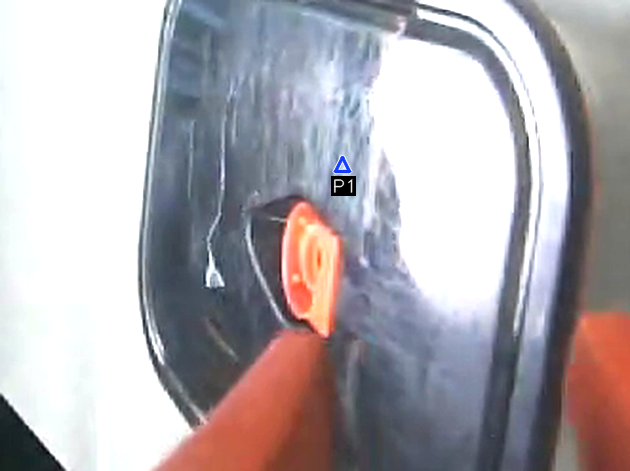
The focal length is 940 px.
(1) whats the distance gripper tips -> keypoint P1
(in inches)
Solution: 4.8 inches
